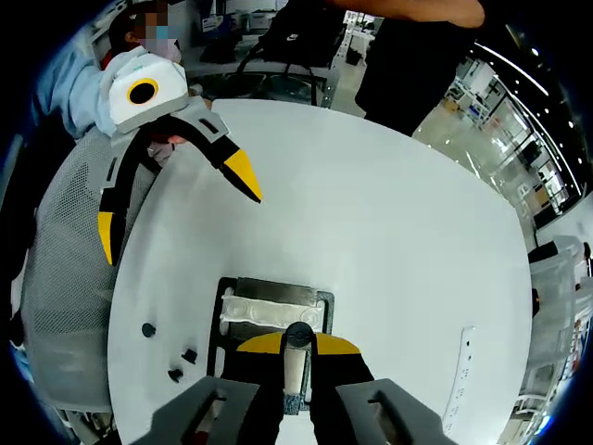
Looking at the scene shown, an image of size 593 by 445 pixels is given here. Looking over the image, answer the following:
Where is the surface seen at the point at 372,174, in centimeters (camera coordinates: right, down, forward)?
(13.1, -10.7, 31.5)

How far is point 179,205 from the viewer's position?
0.247 meters

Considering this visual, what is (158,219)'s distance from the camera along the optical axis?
9.21 inches

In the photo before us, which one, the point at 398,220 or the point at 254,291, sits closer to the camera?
the point at 254,291

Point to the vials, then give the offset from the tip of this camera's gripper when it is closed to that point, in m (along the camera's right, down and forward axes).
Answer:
[270,311], offset (-0.030, 0.006, 0.040)

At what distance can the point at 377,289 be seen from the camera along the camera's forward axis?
0.781ft

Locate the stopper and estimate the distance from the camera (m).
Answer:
(298, 336), 0.116 m

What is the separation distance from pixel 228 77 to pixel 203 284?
62.04 inches

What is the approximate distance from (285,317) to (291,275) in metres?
0.072

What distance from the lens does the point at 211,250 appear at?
229 millimetres

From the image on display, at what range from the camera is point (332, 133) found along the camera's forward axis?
0.345 metres

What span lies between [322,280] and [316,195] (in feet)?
0.404

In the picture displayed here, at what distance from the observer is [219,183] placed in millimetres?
269

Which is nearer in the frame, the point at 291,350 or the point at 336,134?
the point at 291,350

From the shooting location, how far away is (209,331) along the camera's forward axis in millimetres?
192

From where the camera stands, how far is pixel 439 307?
23.8cm

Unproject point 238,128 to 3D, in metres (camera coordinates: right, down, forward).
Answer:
(-0.116, -0.206, 0.323)

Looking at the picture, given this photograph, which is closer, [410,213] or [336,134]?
[410,213]

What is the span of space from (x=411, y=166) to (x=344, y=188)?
0.630 ft
